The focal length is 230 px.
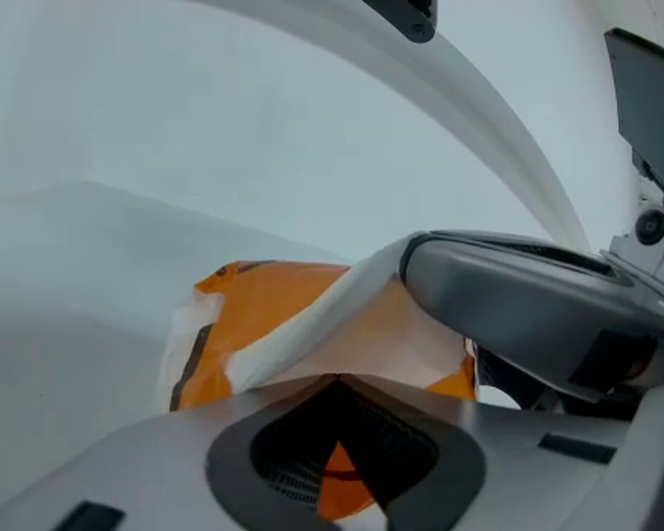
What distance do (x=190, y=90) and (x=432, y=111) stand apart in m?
0.785

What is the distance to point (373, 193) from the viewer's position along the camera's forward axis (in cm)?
75.5

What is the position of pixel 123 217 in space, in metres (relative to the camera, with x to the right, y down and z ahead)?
(-0.448, -0.102, 0.388)

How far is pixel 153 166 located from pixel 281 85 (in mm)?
424

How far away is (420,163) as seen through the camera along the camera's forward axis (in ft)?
2.495

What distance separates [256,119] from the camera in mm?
562

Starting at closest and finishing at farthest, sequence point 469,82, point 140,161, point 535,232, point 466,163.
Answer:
1. point 140,161
2. point 469,82
3. point 466,163
4. point 535,232

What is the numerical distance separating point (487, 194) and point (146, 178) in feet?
4.287

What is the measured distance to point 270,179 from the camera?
2.106 feet

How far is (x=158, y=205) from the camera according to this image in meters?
0.529

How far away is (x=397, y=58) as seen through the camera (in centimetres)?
58.7

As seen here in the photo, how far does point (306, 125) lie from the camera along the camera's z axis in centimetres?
60.9

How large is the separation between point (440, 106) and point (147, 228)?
980 mm

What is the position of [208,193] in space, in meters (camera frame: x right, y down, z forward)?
(-0.359, -0.209, 0.603)

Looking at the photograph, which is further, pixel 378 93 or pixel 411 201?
pixel 411 201

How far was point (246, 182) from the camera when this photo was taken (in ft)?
2.053

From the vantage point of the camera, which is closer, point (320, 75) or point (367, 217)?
point (320, 75)

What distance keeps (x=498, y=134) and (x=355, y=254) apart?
832 millimetres

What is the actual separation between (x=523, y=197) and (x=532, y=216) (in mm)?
193

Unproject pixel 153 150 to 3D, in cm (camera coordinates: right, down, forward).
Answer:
(-49.4, -31.7, 50.2)

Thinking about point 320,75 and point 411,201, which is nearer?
point 320,75

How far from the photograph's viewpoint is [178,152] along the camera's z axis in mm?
528

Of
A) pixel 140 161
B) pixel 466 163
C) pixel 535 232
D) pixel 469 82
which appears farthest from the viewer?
pixel 535 232
